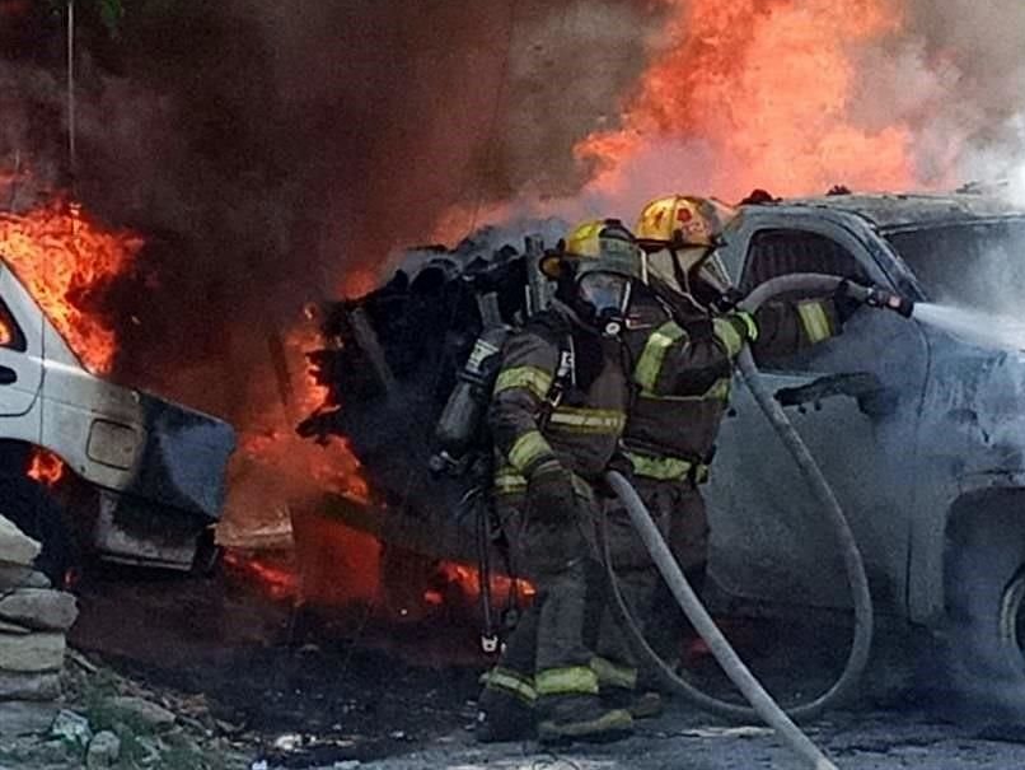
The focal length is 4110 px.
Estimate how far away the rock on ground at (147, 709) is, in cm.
1482.2
